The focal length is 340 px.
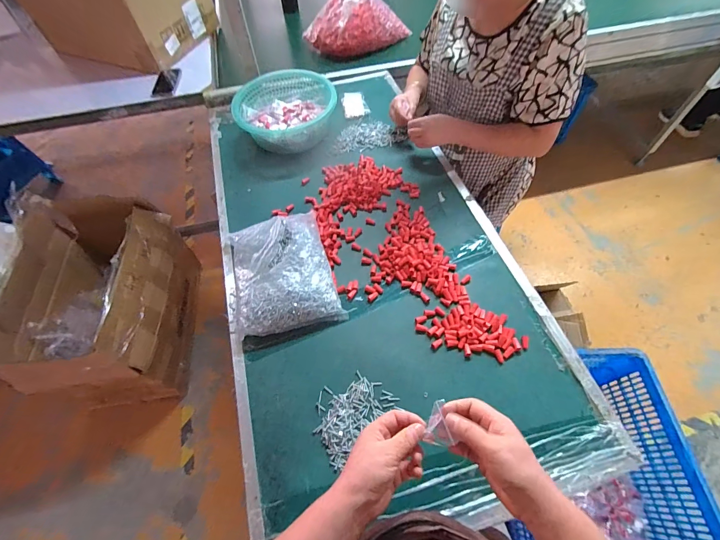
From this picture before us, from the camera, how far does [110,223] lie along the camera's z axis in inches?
59.60

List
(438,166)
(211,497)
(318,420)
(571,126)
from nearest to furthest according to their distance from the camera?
(318,420) → (438,166) → (211,497) → (571,126)

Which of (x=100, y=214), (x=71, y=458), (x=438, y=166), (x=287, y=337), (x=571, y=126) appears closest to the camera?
(x=287, y=337)

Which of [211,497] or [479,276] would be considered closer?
[479,276]

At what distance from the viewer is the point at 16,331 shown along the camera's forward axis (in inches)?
43.47

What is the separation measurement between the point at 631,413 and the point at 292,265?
3.741 feet

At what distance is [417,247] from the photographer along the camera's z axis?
745 millimetres

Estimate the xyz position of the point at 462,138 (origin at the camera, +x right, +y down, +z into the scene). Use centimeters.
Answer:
(25.3, -32.4, 83.8)

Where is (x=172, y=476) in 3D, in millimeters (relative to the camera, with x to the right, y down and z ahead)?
(-662, 728, 1198)

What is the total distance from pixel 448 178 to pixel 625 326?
117.5cm

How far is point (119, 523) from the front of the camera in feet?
3.724

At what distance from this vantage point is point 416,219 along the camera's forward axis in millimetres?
799

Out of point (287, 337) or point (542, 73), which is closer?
point (287, 337)

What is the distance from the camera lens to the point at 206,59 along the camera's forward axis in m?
1.248

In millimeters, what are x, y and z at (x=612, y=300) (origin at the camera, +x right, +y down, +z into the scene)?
(1116, 134, 1502)

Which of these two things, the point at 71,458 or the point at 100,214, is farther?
the point at 100,214

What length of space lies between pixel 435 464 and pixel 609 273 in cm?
147.0

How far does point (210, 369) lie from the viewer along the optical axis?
1.386 meters

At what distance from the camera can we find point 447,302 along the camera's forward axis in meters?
0.682

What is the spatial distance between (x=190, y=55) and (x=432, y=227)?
114.3 centimetres

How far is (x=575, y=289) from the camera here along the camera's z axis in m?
1.534

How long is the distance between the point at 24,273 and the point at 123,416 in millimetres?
627

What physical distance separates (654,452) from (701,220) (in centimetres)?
137.7
